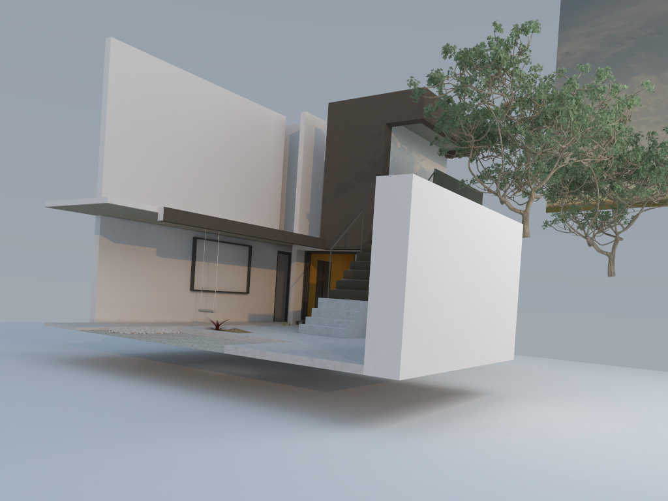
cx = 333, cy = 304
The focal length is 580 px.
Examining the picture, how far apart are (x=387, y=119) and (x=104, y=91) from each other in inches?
249

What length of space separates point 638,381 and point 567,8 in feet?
56.2

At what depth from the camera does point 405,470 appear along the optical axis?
17.4 feet

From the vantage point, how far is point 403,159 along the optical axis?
48.2 ft

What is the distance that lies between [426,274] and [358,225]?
293 inches

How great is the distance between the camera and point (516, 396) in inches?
394

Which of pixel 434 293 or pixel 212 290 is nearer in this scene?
pixel 434 293

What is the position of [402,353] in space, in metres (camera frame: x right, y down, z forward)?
(0.78, 0.55, 6.59)

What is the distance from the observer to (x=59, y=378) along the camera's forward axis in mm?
8923

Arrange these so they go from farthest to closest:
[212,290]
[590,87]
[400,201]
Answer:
[212,290] → [590,87] → [400,201]

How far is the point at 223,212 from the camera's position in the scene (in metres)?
14.5

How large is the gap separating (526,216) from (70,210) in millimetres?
9099

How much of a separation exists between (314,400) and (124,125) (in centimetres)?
750

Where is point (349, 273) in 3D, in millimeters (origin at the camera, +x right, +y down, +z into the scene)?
(336, -686, 12633)

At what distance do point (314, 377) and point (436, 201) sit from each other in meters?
4.84

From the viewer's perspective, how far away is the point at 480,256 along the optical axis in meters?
8.42

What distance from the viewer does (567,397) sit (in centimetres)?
1031

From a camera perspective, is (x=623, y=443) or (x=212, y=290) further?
(x=212, y=290)

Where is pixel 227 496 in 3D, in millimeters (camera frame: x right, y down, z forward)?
(-801, 1445, 4353)

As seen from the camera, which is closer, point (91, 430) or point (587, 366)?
point (91, 430)

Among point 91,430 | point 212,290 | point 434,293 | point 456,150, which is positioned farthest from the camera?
point 212,290

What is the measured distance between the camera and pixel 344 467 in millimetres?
5270

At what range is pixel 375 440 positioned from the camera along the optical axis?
6355mm
